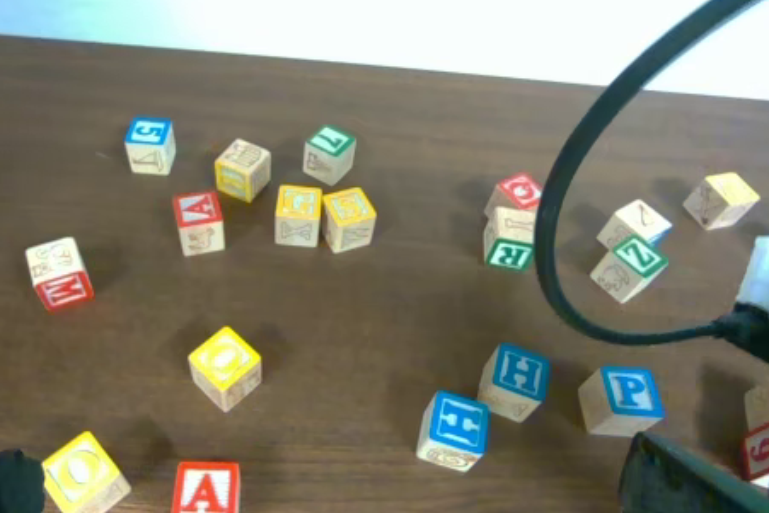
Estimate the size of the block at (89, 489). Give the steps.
True size ≈ 4.1 cm
Edges: (59, 449), (106, 512)
Size in pixels = sqrt((106 - 59)^2 + (512 - 449)^2) = 79 px
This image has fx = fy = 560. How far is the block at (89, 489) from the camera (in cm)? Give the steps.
Depth = focal length * true size / size in pixels = 560 * 4.1 / 79 = 29.1 cm
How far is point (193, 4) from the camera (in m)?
0.517
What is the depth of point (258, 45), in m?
0.547
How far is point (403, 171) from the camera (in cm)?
46.5
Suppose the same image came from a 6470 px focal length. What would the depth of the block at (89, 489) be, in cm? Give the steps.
Depth = focal length * true size / size in pixels = 6470 * 4.1 / 79 = 335.8 cm
